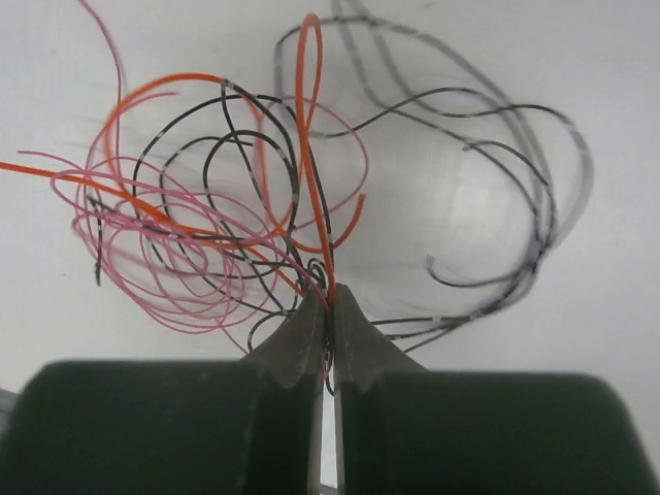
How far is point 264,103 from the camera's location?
7.72 inches

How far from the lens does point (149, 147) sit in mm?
210

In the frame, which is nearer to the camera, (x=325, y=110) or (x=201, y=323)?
(x=325, y=110)

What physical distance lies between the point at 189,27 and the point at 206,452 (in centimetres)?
21.8

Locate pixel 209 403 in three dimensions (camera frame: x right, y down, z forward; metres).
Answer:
(-0.010, 0.013, 0.032)

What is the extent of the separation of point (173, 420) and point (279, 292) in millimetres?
184

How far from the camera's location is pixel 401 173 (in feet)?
0.636

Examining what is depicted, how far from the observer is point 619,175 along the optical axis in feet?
0.590

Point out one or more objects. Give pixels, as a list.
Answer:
- orange cable [305,136]

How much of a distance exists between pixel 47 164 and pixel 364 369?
22.9 centimetres

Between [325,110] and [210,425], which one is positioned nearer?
[210,425]

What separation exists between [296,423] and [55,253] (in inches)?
9.50

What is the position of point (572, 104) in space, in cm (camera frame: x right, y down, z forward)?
(10.5, -6.3, 17.7)

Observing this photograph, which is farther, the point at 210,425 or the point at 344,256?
the point at 344,256

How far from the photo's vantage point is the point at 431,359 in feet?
0.698

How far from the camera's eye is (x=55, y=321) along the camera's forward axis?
240 mm

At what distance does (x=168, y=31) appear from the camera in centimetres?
20.0

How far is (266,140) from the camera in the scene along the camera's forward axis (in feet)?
0.650
